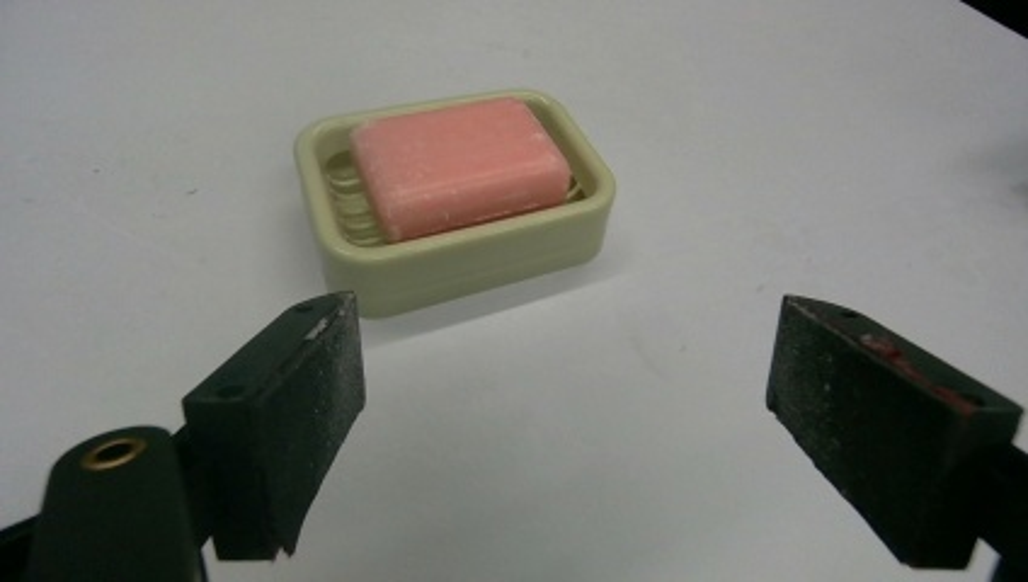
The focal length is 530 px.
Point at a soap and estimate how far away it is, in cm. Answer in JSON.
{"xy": [461, 166], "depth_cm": 19.7}
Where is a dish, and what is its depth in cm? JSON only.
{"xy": [473, 260], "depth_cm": 20.3}
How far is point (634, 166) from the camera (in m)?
0.280
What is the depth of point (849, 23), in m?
0.416
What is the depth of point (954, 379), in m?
0.068
